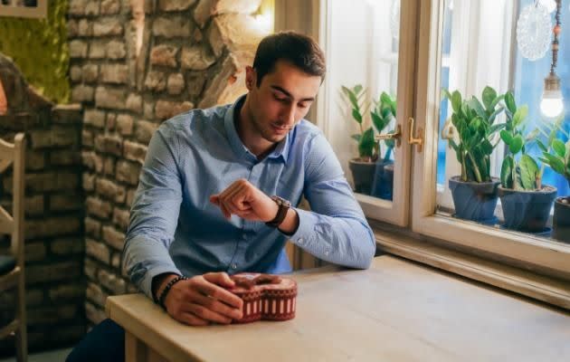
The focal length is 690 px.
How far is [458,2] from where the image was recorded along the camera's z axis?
2.01m

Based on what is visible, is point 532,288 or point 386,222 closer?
point 532,288

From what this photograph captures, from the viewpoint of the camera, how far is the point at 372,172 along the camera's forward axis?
2.38 m

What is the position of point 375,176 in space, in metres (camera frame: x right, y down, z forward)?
(0.31, -0.01, 2.37)

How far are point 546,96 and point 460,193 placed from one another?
1.25ft

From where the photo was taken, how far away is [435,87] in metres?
2.03

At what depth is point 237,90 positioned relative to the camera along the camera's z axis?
2.51 meters

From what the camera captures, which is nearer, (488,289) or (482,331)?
(482,331)

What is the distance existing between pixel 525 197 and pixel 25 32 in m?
2.64

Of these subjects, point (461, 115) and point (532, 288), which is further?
point (461, 115)

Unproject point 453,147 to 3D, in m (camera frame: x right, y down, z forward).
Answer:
(0.51, -0.10, 2.07)

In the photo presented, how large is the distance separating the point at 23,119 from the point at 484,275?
2516 mm

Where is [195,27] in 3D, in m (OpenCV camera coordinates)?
(-0.33, -0.57, 2.56)

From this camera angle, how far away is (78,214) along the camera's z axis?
11.9 feet

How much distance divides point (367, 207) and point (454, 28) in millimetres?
644

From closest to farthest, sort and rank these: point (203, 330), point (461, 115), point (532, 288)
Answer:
point (203, 330) < point (532, 288) < point (461, 115)

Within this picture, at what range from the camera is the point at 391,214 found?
2.20m

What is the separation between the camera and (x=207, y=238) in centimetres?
203

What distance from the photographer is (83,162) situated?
3576mm

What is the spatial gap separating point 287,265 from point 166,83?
0.98m

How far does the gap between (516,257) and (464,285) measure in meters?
0.15

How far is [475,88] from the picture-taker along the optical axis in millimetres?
2027

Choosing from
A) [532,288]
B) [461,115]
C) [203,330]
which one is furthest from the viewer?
[461,115]
